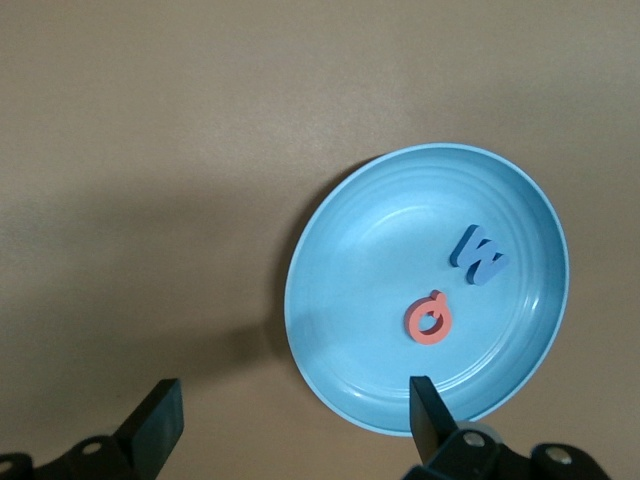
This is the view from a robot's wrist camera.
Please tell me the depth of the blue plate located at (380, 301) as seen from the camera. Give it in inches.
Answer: approx. 10.5 in
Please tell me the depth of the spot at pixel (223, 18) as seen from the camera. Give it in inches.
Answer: approx. 8.8 in
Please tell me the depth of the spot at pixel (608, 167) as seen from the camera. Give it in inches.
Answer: approx. 11.3 in
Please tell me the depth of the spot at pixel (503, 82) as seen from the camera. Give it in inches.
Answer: approx. 10.3 in
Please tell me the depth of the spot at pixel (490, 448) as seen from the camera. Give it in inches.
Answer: approx. 4.0 in
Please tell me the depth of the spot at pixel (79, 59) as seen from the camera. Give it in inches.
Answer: approx. 8.4 in
